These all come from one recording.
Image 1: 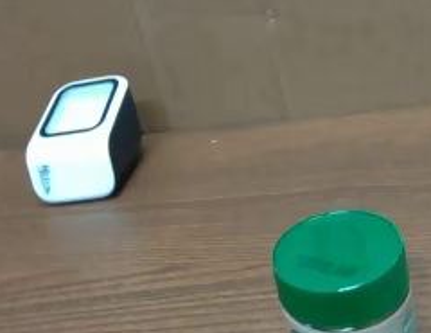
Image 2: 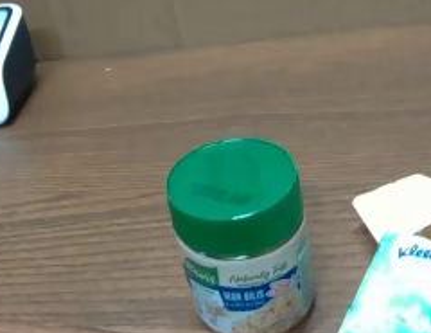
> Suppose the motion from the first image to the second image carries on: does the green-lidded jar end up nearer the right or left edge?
Left
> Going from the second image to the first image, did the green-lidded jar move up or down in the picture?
Down
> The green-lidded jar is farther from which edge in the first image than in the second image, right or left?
Left
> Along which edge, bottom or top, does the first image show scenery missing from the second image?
Top
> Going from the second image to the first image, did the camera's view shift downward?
No
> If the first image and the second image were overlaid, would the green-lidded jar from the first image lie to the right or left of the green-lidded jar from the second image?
Right
